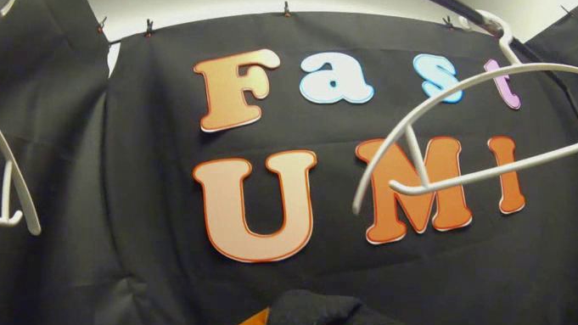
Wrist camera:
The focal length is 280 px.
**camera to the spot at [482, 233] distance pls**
~61.9 cm

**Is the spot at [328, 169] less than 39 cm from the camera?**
Nope

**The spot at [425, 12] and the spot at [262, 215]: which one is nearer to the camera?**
The spot at [262, 215]

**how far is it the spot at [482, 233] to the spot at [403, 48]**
~74.5 cm

